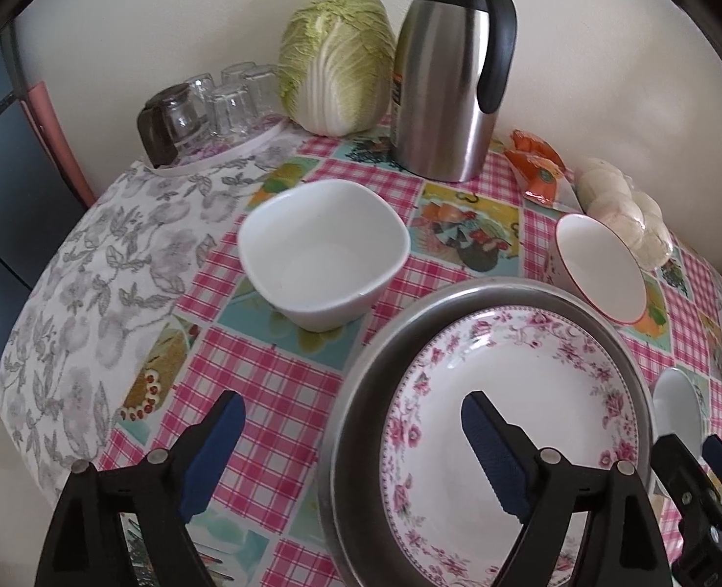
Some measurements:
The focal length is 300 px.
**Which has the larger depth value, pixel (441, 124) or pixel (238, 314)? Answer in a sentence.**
As for pixel (441, 124) and pixel (238, 314), the farther away is pixel (441, 124).

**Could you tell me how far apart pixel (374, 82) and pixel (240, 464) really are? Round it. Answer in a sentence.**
The distance from pixel (374, 82) to pixel (240, 464) is 41 cm.

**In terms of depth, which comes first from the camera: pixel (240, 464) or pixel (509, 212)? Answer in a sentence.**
Between pixel (240, 464) and pixel (509, 212), the one closer to the camera is pixel (240, 464).

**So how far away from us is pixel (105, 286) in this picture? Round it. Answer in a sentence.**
Pixel (105, 286) has a depth from the camera of 25 cm.

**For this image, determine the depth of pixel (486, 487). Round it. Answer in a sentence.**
From where the picture was taken, pixel (486, 487) is about 14 cm away.

